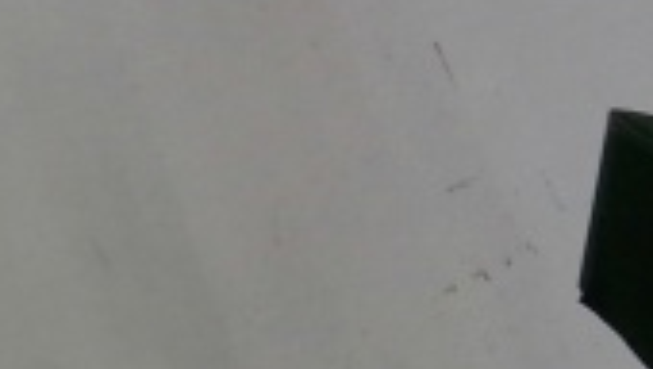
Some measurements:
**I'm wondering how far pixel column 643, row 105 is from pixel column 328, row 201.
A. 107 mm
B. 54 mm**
A.

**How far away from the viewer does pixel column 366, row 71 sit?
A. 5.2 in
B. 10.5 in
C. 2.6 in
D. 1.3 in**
B.

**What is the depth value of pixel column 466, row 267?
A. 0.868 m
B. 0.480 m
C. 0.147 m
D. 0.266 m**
D.

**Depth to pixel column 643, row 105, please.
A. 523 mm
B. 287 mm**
B.

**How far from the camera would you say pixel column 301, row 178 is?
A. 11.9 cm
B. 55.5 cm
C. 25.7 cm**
C.

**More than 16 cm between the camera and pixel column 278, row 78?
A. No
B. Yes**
B.

